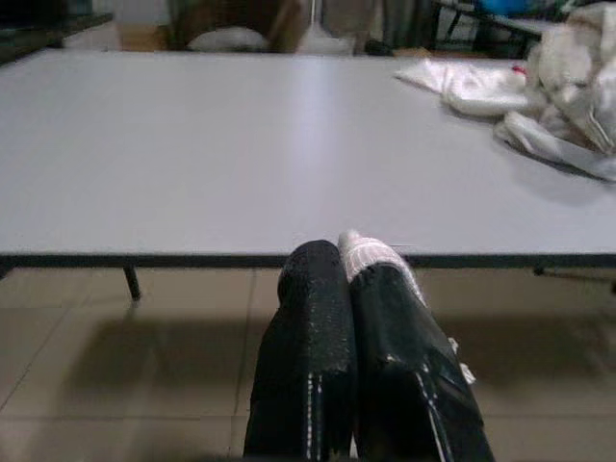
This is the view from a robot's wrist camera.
which farther the white cloth seen at (371, 254) or point (508, 85): point (508, 85)
point-to-point distance point (508, 85)–the white cloth seen at (371, 254) (mm): 675
point (85, 383) depth value (mm): 918
Euclidean distance point (85, 383) to point (595, 246) (mm): 1032
range point (337, 278) to point (35, 203) (mm): 361
sensor-to-point (63, 233) distance (mm): 305
camera proximity point (595, 246) vs point (372, 388): point (372, 388)
estimated 3D distance, point (372, 388) to point (63, 233) (mm): 319
